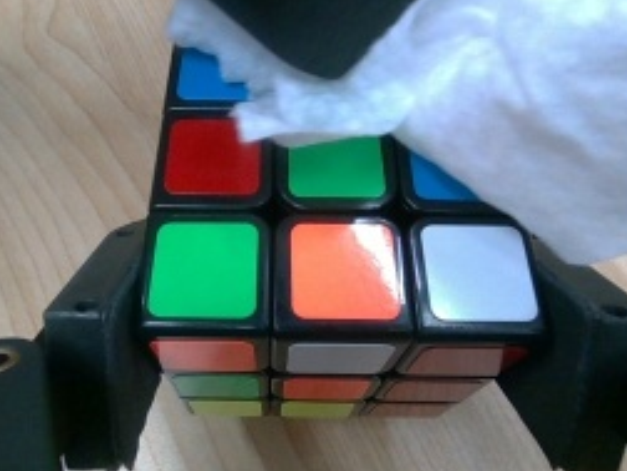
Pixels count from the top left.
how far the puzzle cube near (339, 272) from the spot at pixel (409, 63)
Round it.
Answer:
3 cm
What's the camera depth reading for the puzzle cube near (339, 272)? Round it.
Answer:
7 cm
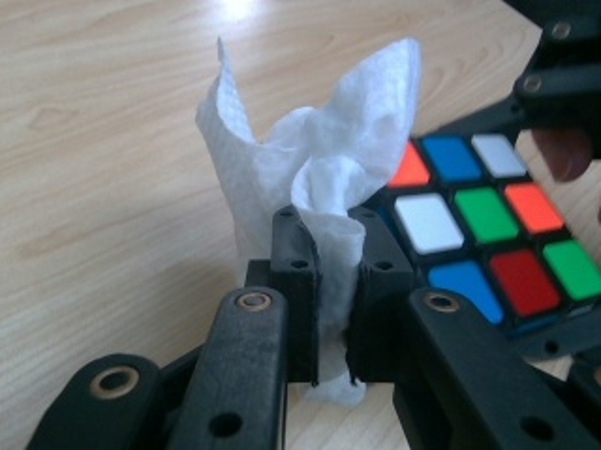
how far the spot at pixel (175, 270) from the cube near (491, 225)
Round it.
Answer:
11 cm
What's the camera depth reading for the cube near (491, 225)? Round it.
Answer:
10 cm
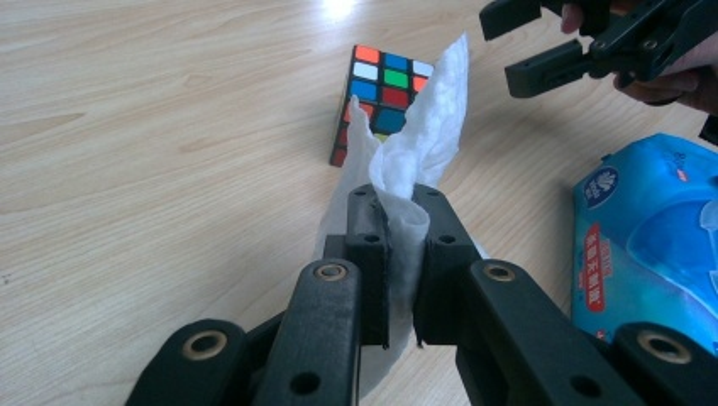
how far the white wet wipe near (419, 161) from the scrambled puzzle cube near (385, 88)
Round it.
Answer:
12 cm
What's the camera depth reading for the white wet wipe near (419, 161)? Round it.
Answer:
10 cm
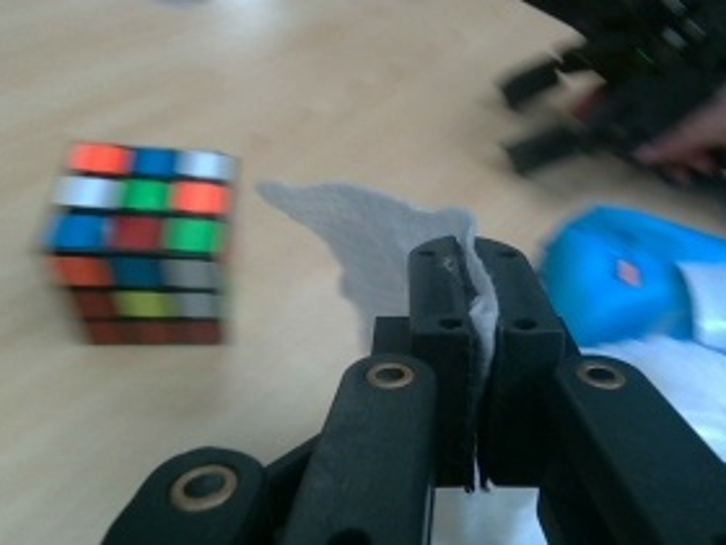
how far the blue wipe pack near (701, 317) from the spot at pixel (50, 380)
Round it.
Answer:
24 cm
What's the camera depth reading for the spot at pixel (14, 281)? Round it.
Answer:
25 cm
